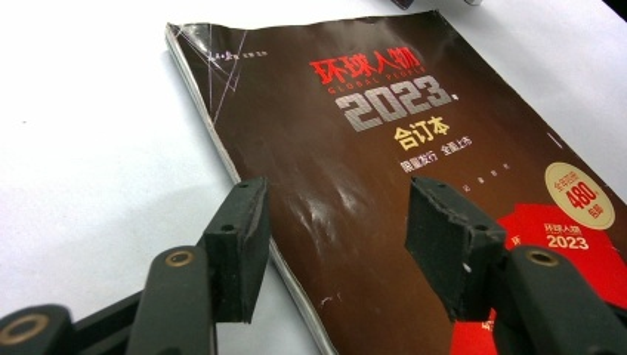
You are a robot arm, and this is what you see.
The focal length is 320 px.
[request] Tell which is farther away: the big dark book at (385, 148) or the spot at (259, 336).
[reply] Probably the big dark book at (385, 148).
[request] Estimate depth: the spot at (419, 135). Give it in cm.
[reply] Roughly 17.3 cm.
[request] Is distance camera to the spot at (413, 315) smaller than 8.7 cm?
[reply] no
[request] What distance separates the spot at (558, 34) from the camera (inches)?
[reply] Around 12.4 in.
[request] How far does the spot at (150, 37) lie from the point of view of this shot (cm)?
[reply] Somewhere near 15.9 cm.
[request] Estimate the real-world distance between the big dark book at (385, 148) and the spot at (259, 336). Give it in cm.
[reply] approx 10.2 cm
